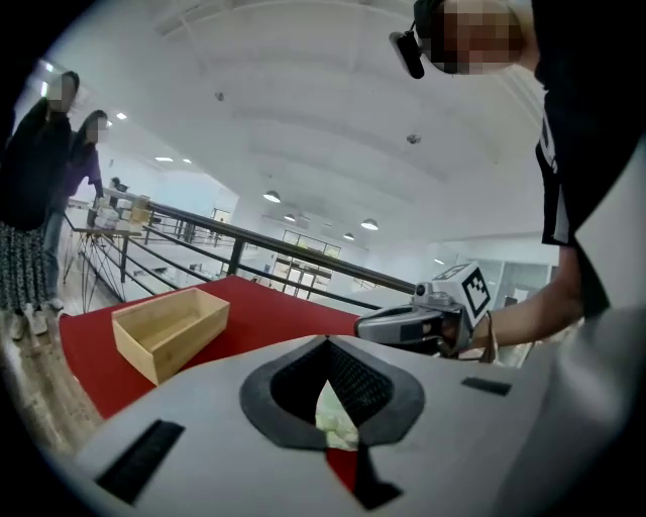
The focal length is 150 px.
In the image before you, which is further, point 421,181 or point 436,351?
point 421,181

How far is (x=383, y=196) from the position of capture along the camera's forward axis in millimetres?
4252

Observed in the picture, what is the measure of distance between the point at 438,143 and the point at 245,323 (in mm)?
3682

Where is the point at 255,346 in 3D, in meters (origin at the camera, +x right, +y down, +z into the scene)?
(-0.173, 0.227, 0.337)

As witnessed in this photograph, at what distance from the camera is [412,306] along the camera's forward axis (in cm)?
21.9

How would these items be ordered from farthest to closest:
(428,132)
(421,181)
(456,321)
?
(421,181) → (428,132) → (456,321)

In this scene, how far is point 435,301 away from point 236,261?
107.7cm

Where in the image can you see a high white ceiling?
[304, 100]

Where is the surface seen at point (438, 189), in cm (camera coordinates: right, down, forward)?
(290.6, -174.5, 313.1)

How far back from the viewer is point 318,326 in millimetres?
573

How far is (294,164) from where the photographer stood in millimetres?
3925

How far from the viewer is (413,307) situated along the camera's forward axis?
0.215 metres

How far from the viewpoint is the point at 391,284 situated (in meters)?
0.978

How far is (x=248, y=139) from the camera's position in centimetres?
321.0

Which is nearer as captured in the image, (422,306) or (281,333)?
(422,306)

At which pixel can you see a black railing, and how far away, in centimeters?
[253, 240], 93.0 centimeters

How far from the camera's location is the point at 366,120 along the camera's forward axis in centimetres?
216.9

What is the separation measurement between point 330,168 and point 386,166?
1.461m

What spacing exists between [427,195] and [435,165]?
1.124 metres
